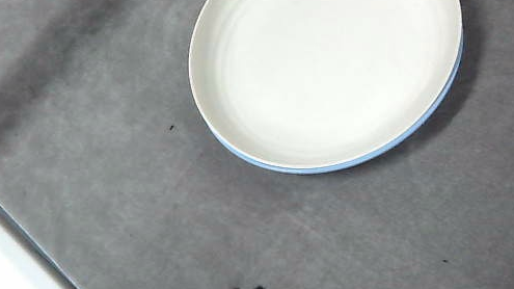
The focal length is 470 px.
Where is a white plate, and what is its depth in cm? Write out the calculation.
Pixel: (326, 47)
Opposite edges: (189, 58), (459, 58)
Size in the image = 459 - 189 = 270 px
Physical size ≈ 20.2 cm
Distance from the camera = focal length * physical size / size in the image = 470 * 20.2 / 270 = 35.2 cm
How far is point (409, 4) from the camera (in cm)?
35.4
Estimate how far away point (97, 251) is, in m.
0.39
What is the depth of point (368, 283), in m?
0.31
